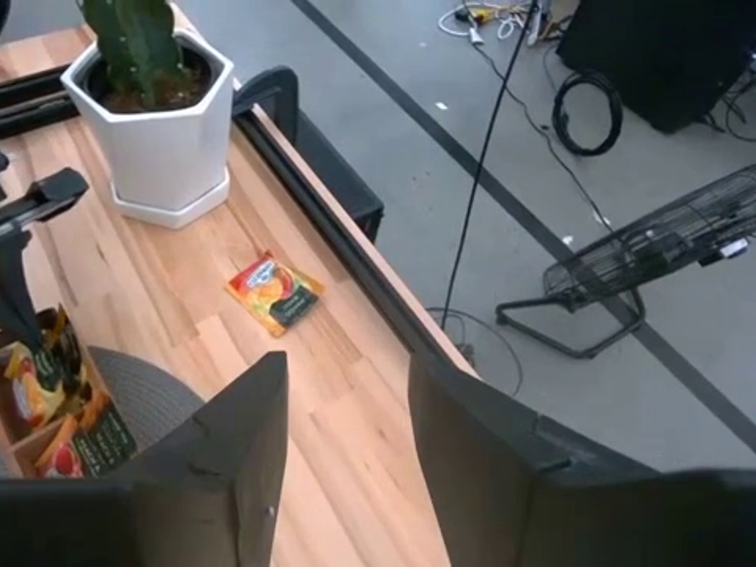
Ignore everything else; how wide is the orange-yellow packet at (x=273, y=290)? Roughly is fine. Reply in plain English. The true width of the orange-yellow packet at (x=273, y=290) is 7 centimeters.
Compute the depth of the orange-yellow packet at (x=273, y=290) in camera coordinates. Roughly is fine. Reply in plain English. The orange-yellow packet at (x=273, y=290) lies at roughly 48 centimeters from the camera.
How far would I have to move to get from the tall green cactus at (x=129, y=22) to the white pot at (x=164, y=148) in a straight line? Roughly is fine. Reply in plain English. Straight-line distance, the tall green cactus at (x=129, y=22) to the white pot at (x=164, y=148): 10 centimeters.
